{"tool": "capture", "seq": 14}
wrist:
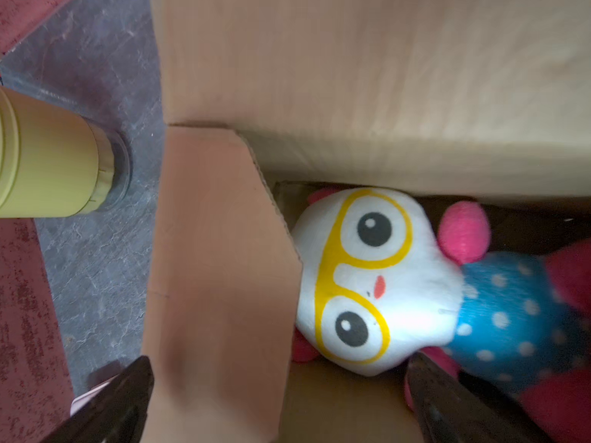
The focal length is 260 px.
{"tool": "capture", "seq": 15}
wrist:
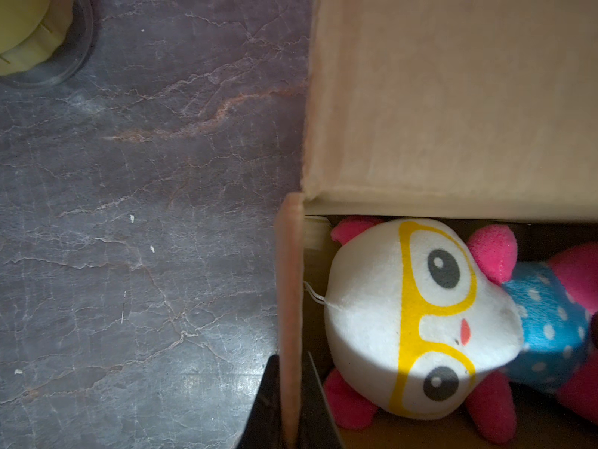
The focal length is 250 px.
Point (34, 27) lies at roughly 156 mm from the camera.
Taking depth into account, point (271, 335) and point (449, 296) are 144 mm apart.
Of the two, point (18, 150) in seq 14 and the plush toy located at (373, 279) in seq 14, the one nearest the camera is the plush toy located at (373, 279) in seq 14.
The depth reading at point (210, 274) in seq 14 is 91 mm.
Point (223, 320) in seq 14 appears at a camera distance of 88 mm.
